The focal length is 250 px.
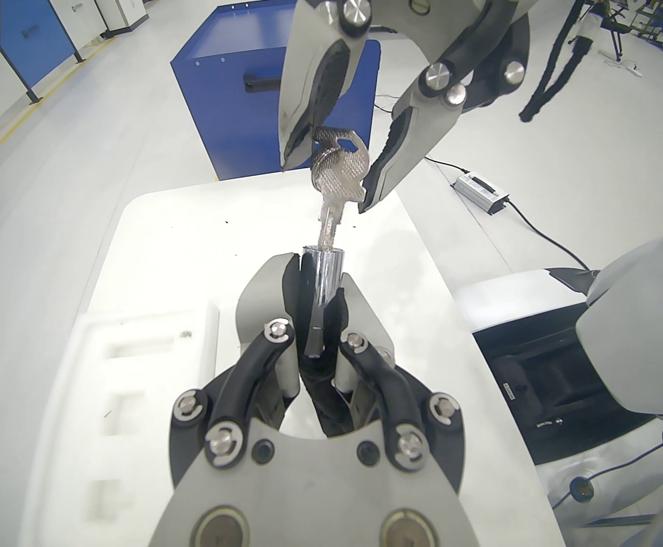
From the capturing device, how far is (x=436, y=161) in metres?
1.569

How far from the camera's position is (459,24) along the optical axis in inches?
3.16

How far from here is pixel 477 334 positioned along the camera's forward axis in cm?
63.1

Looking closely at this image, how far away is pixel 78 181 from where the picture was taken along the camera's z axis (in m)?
1.643

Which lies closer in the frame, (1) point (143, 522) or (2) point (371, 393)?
(2) point (371, 393)

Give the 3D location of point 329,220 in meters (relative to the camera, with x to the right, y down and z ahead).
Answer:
(0.005, -0.025, 0.108)

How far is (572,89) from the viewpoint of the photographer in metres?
2.108

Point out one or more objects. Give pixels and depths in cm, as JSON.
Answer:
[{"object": "white foam tray", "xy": [149, 357], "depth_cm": 32.5}, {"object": "chrome lock cylinder", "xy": [321, 283], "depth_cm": 10.5}]

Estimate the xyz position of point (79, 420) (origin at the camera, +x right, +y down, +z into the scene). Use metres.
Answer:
(-0.291, 0.174, 0.279)

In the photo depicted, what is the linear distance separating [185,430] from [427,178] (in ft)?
5.606

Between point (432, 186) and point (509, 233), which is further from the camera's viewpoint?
point (432, 186)

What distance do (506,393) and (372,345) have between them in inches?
29.74

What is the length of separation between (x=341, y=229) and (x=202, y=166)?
5.116 ft

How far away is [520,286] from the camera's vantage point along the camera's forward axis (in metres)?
0.691

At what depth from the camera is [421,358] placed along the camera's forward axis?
337mm

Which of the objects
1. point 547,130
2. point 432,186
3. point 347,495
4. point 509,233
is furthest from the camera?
point 547,130

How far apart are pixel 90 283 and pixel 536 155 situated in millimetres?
2760

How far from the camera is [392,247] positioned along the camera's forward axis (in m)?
0.445
